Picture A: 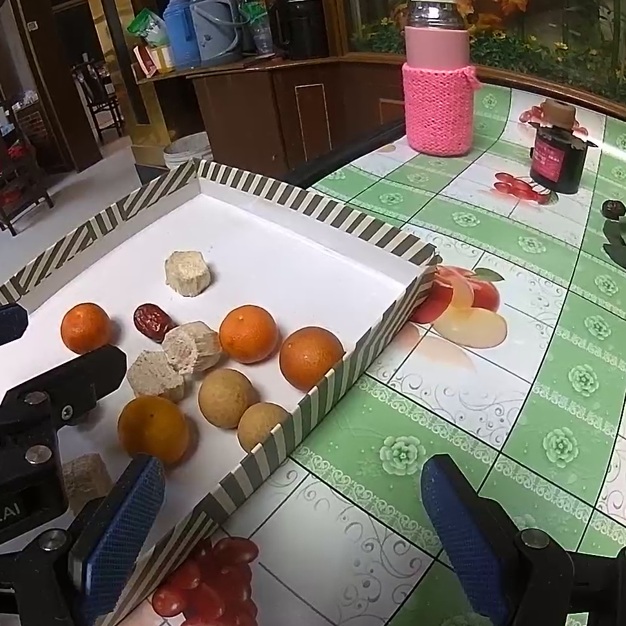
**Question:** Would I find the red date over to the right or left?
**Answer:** left

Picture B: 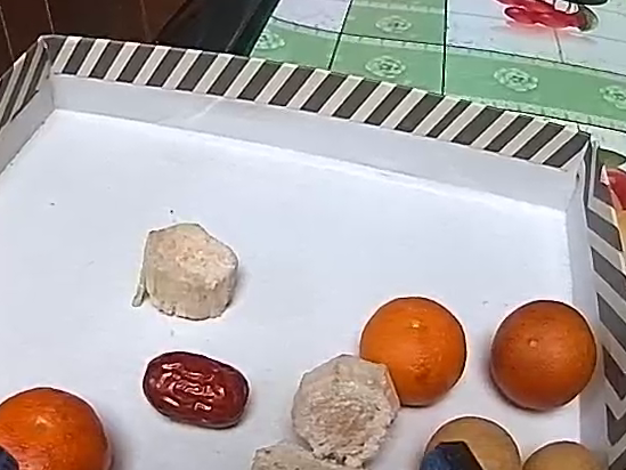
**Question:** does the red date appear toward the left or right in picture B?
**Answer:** left

